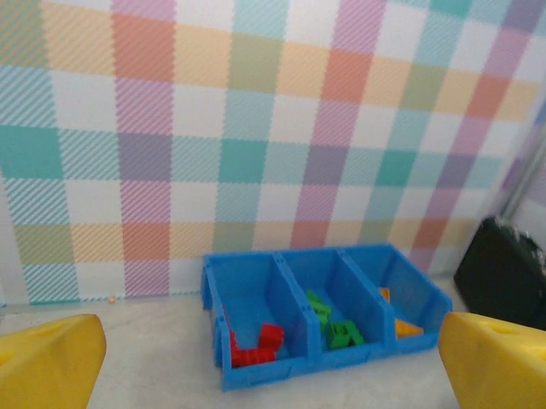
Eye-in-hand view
### depth from camera for the surface at (188, 129)
Measure in mm. Reply in plain English.
Looks like 582 millimeters.

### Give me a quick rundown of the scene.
A blue three-section bin sits on a pale surface, with small red, green and orange pieces sorted by color into its sections. Behind it is a multicolored checked backdrop, and a dark object stands at the right. Yellow gripper fingers show at the lower left and right edges.

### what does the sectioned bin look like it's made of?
Plastic

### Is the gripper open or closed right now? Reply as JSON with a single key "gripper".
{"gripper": "open"}

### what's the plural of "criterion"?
Criteria

### Give the 3D distance separating the surface at (188, 129) and the blue containers @ (256, 375). Measure in mm. Reply in plain English.
Just about 420 millimeters.

